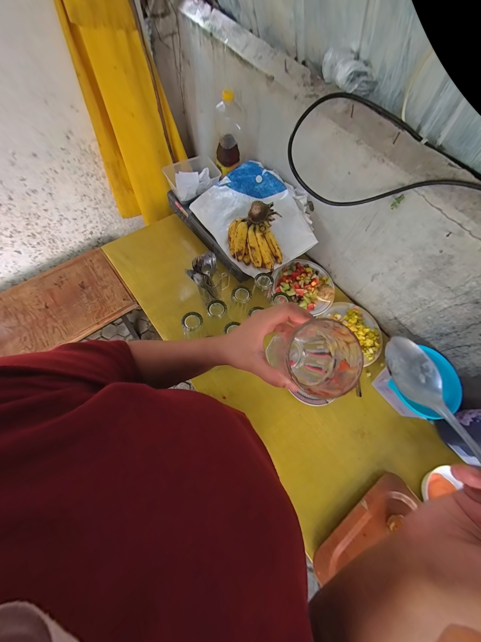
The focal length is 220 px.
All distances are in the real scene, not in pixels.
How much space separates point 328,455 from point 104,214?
1.376 m

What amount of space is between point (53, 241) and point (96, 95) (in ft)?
2.189

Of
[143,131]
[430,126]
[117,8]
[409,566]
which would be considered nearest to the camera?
[409,566]

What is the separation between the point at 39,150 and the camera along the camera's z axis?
2.541 feet

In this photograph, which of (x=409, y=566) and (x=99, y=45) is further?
(x=99, y=45)

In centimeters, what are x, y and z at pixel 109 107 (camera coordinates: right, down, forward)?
(-42.1, -68.6, 72.0)

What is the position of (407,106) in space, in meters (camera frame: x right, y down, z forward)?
(0.355, -0.455, 0.475)

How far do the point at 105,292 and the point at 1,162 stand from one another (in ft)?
1.700

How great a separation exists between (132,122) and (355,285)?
961 millimetres

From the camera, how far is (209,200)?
0.741 metres

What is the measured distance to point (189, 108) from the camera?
3.114 feet

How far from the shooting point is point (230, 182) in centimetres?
73.5

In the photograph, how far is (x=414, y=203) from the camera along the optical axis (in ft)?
1.588

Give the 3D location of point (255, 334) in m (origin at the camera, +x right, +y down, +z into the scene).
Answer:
(0.019, 0.018, 0.288)

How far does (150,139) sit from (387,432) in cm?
129.3

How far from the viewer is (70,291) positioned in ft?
3.361

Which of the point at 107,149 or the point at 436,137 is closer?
the point at 436,137

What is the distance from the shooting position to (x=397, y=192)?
18.97 inches

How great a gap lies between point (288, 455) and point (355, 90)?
0.885 metres

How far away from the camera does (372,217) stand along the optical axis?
580 mm

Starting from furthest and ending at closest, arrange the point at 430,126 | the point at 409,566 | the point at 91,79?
the point at 91,79
the point at 430,126
the point at 409,566

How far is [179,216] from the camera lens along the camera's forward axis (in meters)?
0.844

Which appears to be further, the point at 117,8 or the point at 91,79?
the point at 91,79
